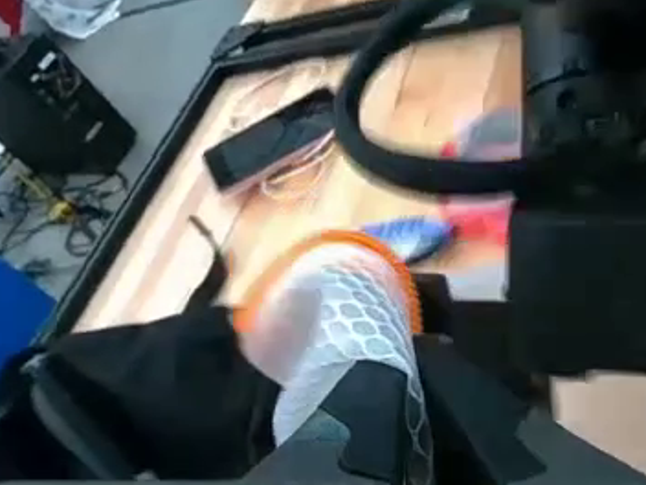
If I'm looking through this camera, how far away is the spot at (544, 443)? Answer in cm. Format: JSON
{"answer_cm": 6.3}
What is the distance between the camera and the spot at (89, 219)? Answer in cm. Format: JSON
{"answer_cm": 250.4}
From the camera, how far is the spot at (140, 331)? Answer in cm. Format: JSON
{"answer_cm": 41.1}
Ranking the spot at (435, 349) and the spot at (77, 473) by distance from the camera, which comes out farther? Format: JSON
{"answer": "spot at (77, 473)"}
depth of the spot at (105, 370)
Answer in cm. Format: JSON
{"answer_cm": 38.3}
